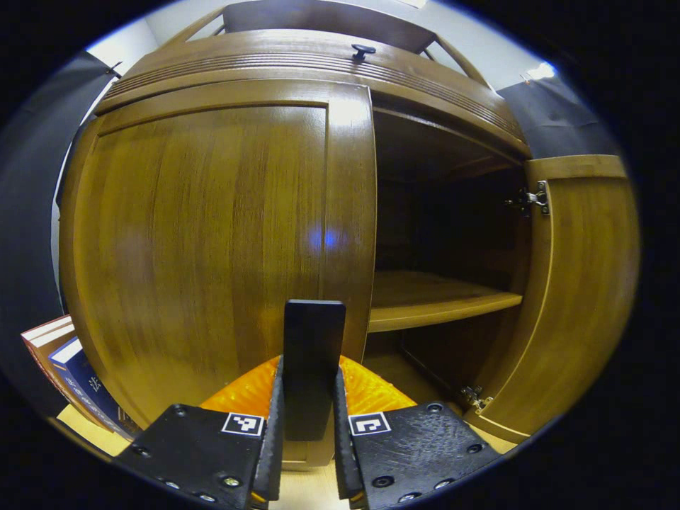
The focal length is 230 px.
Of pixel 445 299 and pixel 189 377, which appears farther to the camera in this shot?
pixel 445 299

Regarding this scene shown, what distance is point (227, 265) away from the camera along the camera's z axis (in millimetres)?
133

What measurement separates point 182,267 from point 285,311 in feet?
0.266

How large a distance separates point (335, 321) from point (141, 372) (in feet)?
0.652

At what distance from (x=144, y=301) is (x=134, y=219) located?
7.2 centimetres

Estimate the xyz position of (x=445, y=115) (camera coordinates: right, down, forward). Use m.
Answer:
(0.109, -0.153, 0.165)

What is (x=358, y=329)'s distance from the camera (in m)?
0.149

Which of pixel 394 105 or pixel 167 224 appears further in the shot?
pixel 394 105

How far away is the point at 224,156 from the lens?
0.396 ft

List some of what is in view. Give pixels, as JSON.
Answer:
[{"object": "metal hinge", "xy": [530, 199]}, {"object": "shoe cabinet", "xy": [314, 67]}, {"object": "small dark knob", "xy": [363, 52]}]

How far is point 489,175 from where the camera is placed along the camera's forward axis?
282mm

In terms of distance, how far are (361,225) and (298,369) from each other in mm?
111

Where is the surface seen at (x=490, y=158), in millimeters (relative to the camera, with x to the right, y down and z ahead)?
(201, -140, 222)

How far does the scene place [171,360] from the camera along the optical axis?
131mm

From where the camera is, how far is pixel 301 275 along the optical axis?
141 millimetres

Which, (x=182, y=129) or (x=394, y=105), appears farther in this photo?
(x=394, y=105)

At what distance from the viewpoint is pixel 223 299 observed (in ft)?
0.444

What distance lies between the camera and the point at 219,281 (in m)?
0.133
